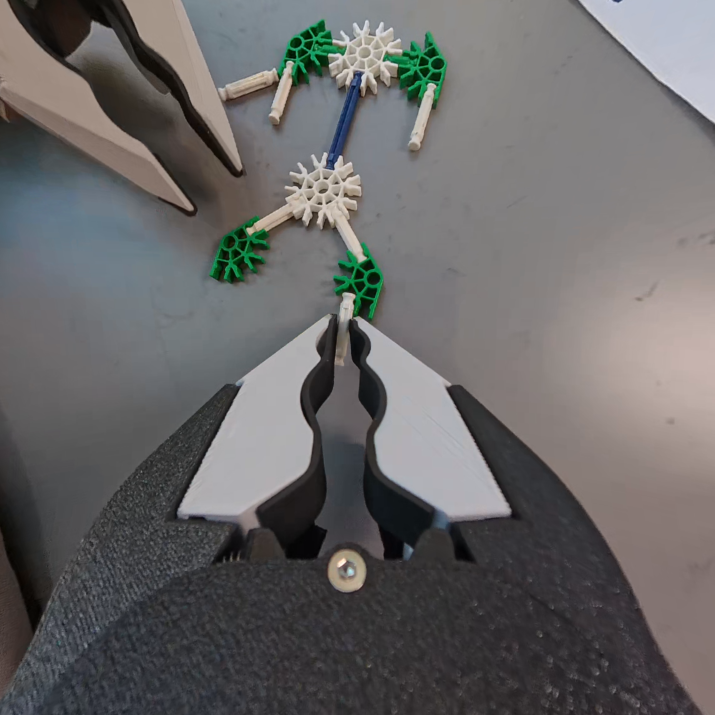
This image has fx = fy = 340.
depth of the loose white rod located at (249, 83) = 7.0 inches
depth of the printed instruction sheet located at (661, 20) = 6.6 inches
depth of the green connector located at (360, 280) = 6.2 inches
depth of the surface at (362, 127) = 6.9 inches
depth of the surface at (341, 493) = 6.0 inches
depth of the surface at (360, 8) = 7.2 inches
